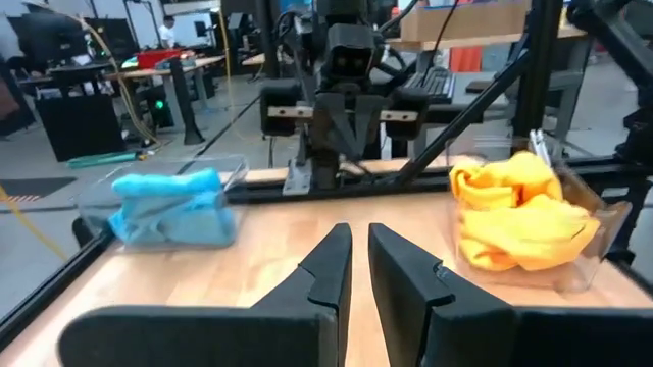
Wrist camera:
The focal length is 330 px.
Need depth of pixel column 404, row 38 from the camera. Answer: Around 218.5 cm.
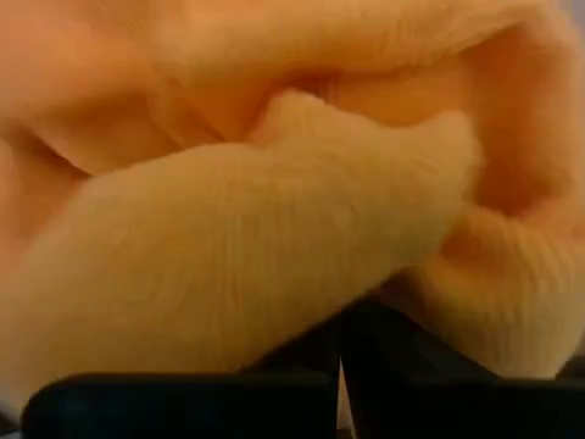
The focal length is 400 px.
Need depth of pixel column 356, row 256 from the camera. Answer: Around 7.0 cm.
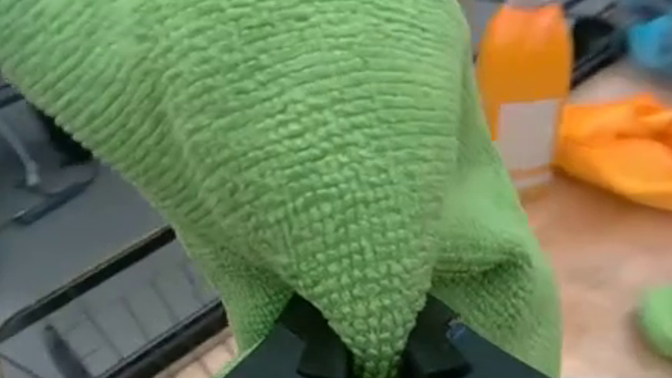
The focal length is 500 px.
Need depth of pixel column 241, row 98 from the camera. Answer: Around 8.0 cm.
